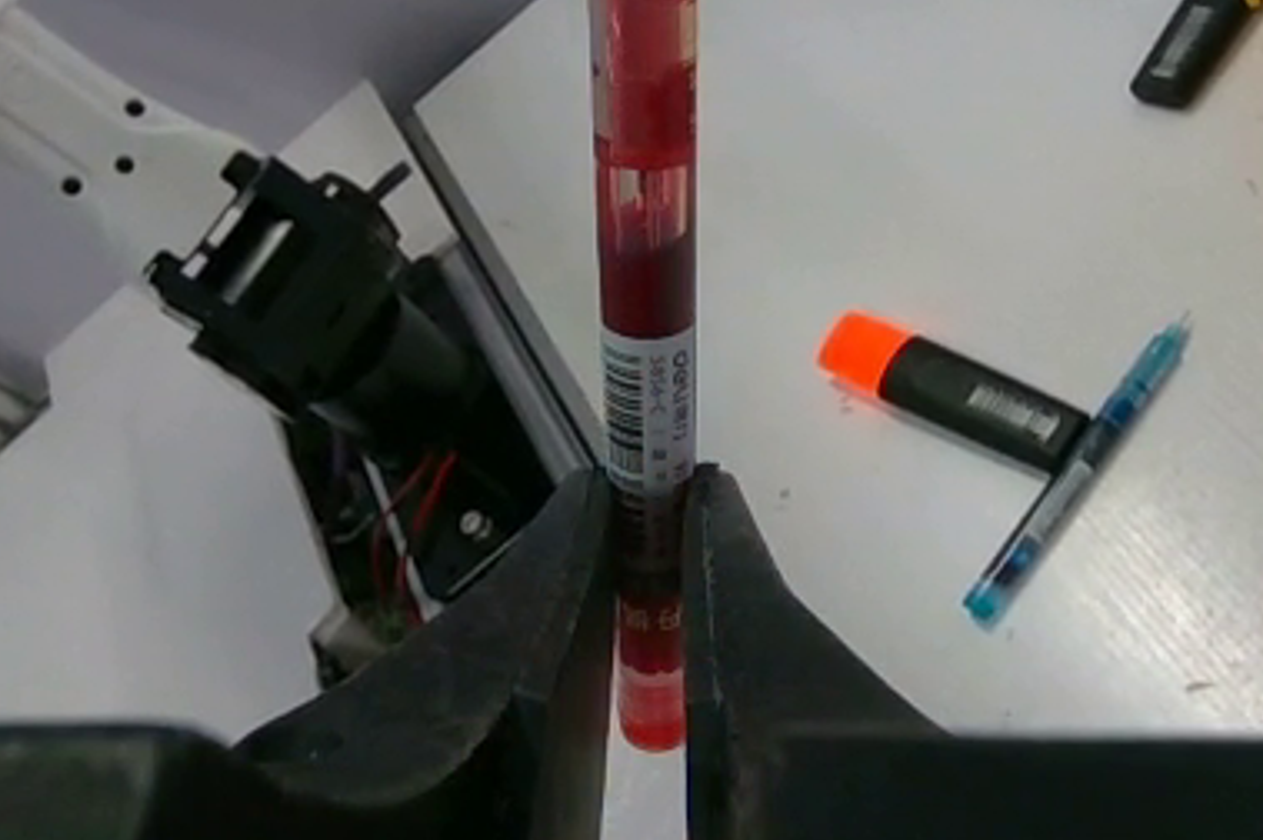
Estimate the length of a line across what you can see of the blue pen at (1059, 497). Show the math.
Physical size ≈ 12.0 cm
Edge pixels: (974, 618), (1185, 319)
Apparent size = √((1185 − 974)² + (618 − 319)²) = 366 px
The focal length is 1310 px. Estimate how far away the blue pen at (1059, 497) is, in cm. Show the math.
Distance = focal length × physical size ÷ apparent size = 1310 × 12.0 ÷ 366 = 43.0 cm
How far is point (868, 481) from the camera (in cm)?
46.0
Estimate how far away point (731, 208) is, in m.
0.576
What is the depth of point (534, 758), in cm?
7.4
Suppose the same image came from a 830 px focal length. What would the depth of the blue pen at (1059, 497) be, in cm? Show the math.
Distance = focal length × physical size ÷ apparent size = 830 × 12.0 ÷ 366 = 27.2 cm
